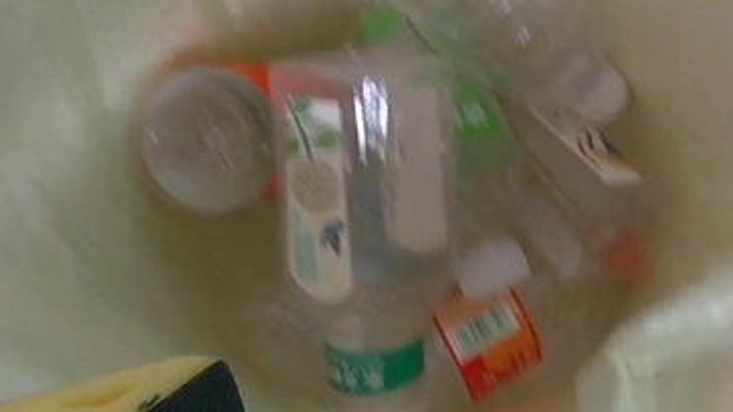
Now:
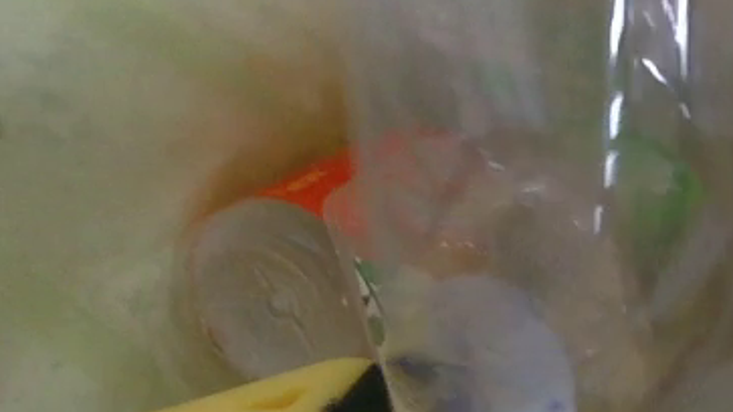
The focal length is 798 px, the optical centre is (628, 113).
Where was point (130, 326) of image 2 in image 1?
[108, 127]
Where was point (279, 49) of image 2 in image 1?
out of view
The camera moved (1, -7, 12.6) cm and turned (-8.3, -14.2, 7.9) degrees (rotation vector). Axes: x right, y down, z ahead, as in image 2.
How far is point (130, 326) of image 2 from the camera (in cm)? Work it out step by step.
In image 1: (108, 127)
Lens distortion: too large to triangulate
Depth ≈ 19.3 cm
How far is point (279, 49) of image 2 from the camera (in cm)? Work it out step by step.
In image 1: out of view, so can't triangulate
Depth ≈ 21.8 cm
